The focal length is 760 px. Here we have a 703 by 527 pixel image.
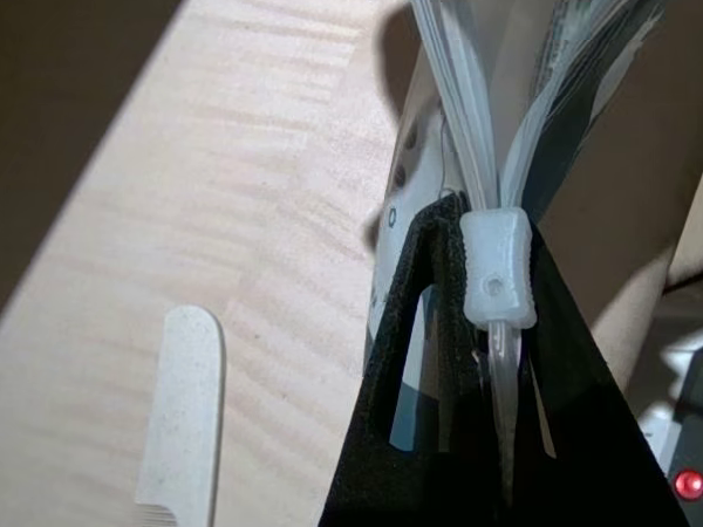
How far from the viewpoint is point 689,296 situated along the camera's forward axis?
0.735 metres

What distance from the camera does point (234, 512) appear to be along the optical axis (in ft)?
0.798

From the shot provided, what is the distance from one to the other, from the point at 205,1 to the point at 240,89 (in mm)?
46

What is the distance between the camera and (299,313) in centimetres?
25.9

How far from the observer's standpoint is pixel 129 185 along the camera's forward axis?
11.36 inches

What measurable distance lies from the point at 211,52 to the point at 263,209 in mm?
72

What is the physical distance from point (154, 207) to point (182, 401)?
0.238ft

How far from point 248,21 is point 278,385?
144mm

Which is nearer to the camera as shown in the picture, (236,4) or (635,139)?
(635,139)

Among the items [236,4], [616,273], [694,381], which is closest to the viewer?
[616,273]

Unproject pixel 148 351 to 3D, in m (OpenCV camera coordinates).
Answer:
(-0.068, 0.030, 0.266)

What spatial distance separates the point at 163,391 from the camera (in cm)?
25.9

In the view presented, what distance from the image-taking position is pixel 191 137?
11.40 inches

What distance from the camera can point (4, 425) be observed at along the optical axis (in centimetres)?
26.8

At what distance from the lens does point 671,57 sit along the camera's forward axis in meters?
0.262

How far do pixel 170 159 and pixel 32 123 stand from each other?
0.207 ft

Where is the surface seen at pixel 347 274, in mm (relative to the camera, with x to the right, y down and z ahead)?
(-1, 4, 259)

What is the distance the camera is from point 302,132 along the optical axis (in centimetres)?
28.0

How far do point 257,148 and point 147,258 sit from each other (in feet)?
0.182

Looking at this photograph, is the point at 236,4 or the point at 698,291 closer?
the point at 236,4

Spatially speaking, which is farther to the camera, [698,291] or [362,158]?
[698,291]

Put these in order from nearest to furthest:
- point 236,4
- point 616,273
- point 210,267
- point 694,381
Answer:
point 616,273
point 210,267
point 236,4
point 694,381

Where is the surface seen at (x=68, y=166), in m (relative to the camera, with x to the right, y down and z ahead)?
(-0.107, -0.037, 0.297)
